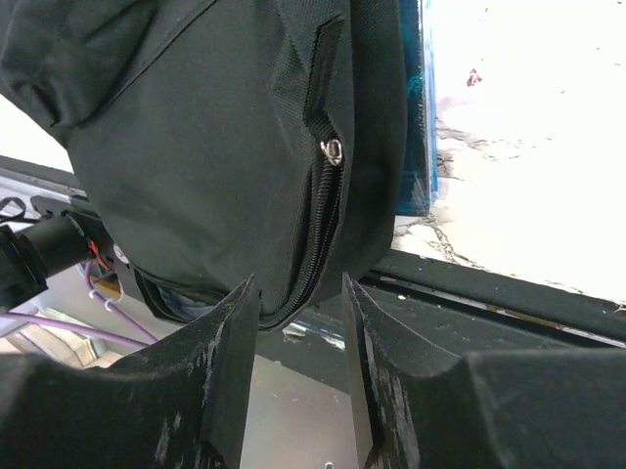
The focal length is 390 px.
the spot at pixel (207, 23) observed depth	19.6 cm
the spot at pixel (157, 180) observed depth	27.8 cm
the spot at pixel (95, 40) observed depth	22.0 cm
